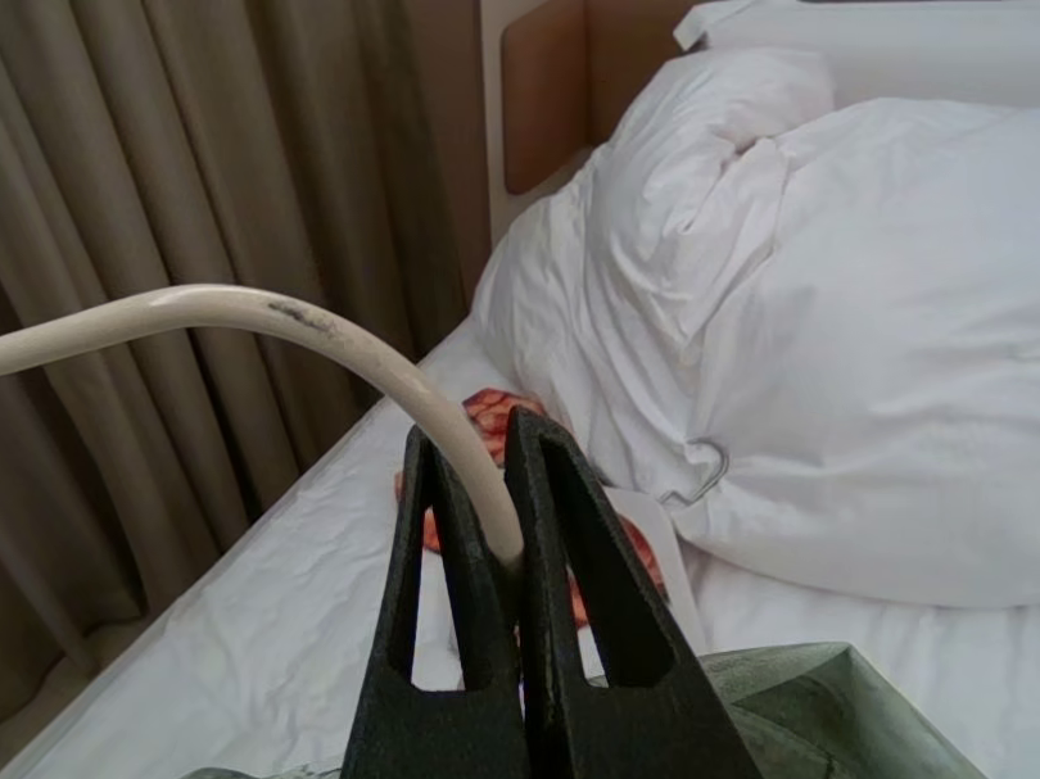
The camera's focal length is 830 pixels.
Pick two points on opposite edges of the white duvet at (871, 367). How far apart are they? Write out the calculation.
Real size: about 56.4 cm
Edges: (829, 588), (922, 101)
Size in the image = sqrt((922 - 829)^2 + (588 - 101)^2) = 496 px
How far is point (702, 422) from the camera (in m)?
0.95
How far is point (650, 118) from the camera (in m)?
1.04
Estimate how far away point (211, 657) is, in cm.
101.5
